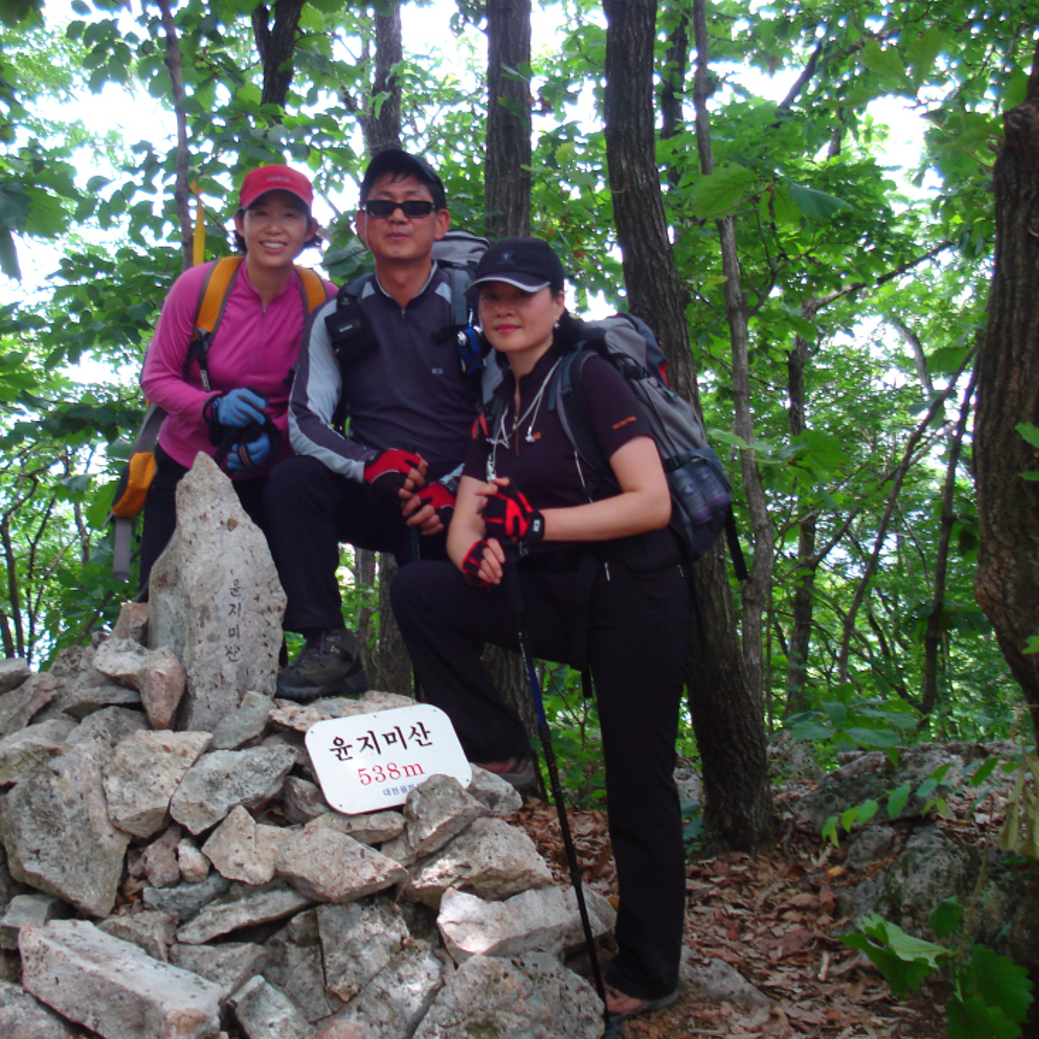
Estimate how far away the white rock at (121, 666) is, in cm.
366.8
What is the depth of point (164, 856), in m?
3.121
